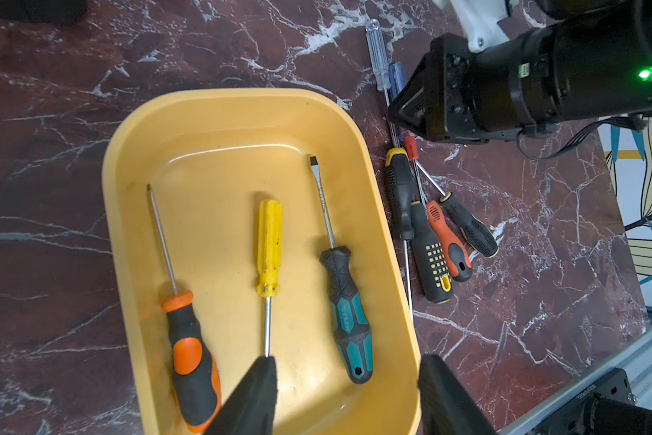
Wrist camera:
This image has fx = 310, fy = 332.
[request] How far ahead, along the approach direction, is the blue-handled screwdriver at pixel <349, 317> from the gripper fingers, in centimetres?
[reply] 11.4 cm.
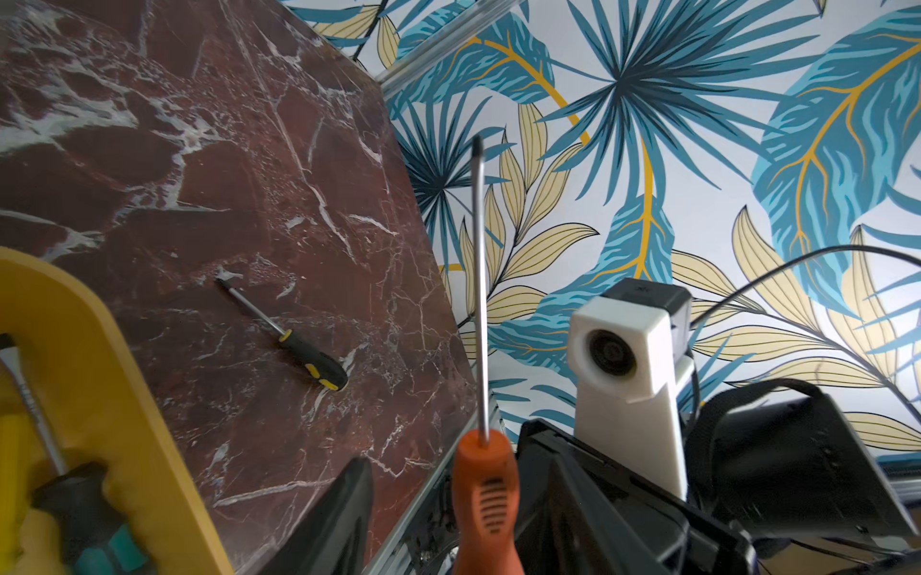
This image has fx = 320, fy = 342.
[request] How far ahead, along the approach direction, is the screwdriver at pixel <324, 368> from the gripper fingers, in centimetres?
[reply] 20.1 cm.
